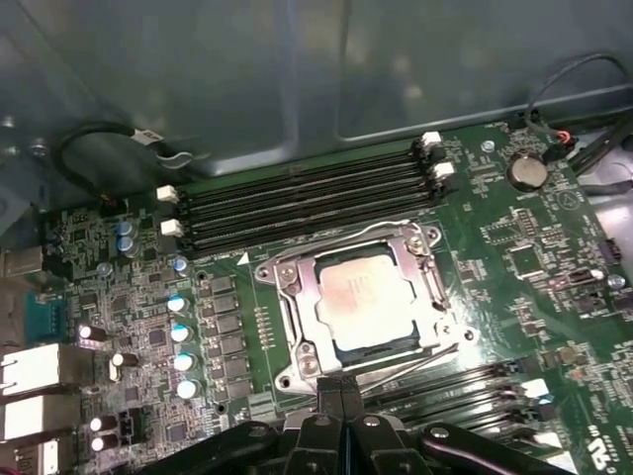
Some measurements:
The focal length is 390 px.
Seen from the camera, the cpu cover at (299,313) lies at a depth of 20 cm.
The estimated depth of the spot at (495,292) from the camera is 21 cm.
Comparing the spot at (103,448) with the spot at (611,246), the object at greater depth is the spot at (611,246).
The spot at (287,34) has a depth from the camera of 15 cm.
The camera sees the spot at (478,304) at a depth of 20 cm.
The spot at (45,235) sits 21 cm from the camera.
